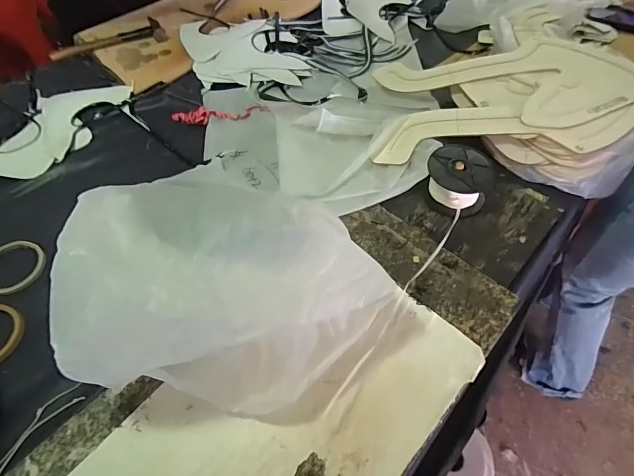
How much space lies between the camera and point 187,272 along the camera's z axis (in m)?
0.378

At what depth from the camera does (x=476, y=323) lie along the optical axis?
1.555 feet

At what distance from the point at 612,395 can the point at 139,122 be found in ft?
4.628

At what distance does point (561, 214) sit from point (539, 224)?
51 millimetres

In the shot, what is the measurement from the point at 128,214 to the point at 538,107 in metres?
0.624

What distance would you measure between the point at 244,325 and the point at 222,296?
0.111ft

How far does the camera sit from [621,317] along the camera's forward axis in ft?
4.054

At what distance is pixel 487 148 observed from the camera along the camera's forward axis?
66.5cm

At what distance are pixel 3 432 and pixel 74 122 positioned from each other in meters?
0.529

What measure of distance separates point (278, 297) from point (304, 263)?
4.3cm

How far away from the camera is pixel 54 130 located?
0.735 metres

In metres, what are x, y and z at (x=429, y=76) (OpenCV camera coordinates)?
(0.216, -0.308, 0.713)

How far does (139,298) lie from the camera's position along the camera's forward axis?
357 mm

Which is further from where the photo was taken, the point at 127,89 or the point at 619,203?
the point at 127,89

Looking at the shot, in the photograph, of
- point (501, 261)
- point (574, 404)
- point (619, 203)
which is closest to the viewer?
point (501, 261)

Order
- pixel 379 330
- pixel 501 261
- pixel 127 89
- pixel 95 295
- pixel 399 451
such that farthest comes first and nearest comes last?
pixel 127 89 > pixel 501 261 > pixel 379 330 > pixel 399 451 > pixel 95 295

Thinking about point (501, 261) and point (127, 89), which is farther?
point (127, 89)

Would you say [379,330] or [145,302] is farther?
[379,330]

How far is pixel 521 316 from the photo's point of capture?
2.059 feet

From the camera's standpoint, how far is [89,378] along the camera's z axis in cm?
35.2

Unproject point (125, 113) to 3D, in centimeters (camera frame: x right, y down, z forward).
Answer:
(-36.7, -24.1, 75.4)

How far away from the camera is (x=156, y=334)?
352 millimetres

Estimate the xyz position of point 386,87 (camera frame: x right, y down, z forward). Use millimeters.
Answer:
(139, -300, 750)
